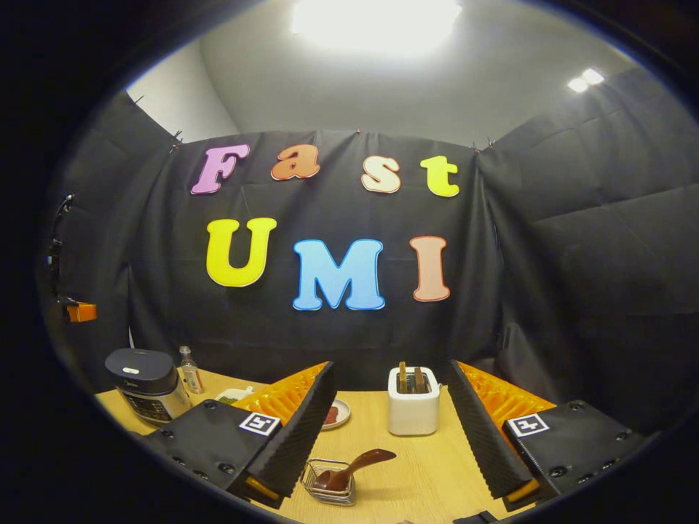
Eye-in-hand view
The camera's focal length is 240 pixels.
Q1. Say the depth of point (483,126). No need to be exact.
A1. Its depth is about 154 centimeters.

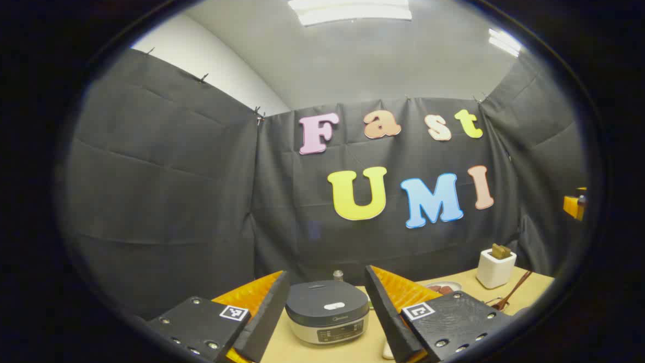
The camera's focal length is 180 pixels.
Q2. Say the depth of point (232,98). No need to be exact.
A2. Its depth is about 111 centimeters.

